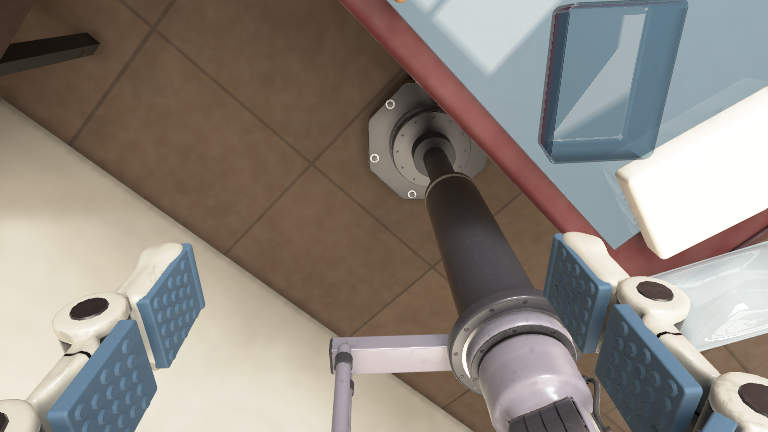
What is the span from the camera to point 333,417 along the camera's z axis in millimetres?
483

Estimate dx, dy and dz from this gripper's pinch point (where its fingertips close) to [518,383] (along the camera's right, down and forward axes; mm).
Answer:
(141, 156, 325)

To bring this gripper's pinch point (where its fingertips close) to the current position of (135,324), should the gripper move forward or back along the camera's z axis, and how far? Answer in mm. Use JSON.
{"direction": "back", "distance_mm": 38}

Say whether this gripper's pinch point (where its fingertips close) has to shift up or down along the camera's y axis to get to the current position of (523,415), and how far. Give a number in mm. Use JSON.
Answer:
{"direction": "down", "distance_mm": 192}

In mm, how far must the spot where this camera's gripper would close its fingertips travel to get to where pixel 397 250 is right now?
1406

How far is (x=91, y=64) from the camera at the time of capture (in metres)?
1.238

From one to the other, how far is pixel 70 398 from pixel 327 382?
1.482 meters

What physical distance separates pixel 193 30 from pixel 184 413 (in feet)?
3.164

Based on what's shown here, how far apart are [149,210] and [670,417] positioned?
1.531 meters

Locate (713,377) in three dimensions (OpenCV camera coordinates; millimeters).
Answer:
(63, 31, 87)

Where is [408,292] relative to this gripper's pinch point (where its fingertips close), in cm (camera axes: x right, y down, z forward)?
(9.0, 25.8, 148.1)

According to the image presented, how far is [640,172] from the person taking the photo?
0.589m

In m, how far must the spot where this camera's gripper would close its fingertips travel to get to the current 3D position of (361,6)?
0.470

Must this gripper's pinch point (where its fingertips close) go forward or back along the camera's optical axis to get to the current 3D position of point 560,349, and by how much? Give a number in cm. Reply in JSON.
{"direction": "forward", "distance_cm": 36.2}

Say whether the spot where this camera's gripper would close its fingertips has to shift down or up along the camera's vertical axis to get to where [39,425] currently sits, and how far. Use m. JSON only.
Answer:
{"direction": "down", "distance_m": 0.020}

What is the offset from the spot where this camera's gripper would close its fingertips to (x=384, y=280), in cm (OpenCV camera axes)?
(0.4, 21.2, 145.4)

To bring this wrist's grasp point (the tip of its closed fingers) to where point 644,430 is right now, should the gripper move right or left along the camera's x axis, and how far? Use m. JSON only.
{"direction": "right", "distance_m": 0.057}

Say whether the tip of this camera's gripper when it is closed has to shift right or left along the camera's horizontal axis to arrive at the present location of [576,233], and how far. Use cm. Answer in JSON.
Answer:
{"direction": "right", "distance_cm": 5.9}

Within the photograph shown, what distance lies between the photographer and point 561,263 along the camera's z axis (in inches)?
5.12

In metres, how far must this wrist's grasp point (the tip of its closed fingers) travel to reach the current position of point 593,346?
0.064
